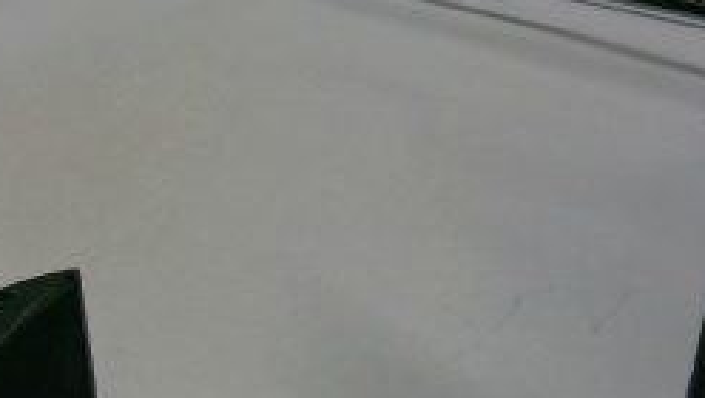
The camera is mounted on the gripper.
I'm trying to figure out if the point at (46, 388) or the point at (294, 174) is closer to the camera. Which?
The point at (46, 388)

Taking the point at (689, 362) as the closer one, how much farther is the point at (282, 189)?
6.3 cm

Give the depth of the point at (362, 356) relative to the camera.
15.0 cm

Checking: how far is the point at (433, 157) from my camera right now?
19.2 cm

